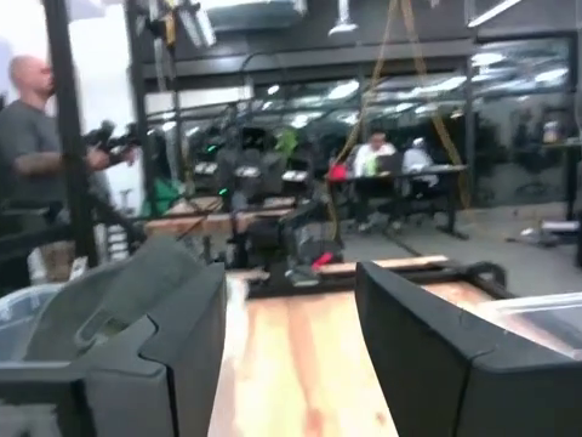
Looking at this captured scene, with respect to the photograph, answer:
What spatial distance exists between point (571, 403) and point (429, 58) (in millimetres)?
5521

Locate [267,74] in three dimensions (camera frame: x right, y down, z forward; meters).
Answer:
(-0.308, -1.825, 4.980)

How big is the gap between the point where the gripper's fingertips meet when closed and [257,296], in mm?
682

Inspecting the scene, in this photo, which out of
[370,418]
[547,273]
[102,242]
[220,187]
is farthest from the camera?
[547,273]

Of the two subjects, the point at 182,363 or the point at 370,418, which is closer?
the point at 182,363

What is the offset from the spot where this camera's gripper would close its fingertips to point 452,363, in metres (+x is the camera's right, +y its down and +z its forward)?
(0.024, 0.005, -0.045)

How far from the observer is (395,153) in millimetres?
5011

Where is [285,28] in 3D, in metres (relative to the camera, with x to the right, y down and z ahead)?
(-0.075, -2.360, 4.880)

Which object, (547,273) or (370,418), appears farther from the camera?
(547,273)

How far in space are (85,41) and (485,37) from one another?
14.590ft

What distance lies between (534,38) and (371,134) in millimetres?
2151

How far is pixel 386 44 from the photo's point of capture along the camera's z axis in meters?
4.90

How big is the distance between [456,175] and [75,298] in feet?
17.45

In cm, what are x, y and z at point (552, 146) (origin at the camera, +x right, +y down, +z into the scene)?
(297.2, -82.3, 468.9)

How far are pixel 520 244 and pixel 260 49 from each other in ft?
12.20

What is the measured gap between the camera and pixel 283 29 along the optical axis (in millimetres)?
4886

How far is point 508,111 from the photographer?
16.436 feet

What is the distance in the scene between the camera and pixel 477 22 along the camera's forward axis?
482.4cm

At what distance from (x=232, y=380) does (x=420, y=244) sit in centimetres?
421.0

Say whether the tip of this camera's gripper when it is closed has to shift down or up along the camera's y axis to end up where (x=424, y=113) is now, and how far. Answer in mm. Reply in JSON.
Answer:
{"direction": "up", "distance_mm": 1334}

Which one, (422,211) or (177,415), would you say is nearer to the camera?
(177,415)

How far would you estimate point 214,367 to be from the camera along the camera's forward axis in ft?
0.29

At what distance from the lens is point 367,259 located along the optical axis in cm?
402.0

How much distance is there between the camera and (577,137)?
4.53 meters

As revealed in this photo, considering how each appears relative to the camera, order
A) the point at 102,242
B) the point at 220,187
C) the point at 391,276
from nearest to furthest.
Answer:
the point at 391,276
the point at 220,187
the point at 102,242

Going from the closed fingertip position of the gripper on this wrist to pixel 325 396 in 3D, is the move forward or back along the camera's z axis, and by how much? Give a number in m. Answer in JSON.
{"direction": "forward", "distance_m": 0.343}

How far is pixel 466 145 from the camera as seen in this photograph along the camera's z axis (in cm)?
510.3
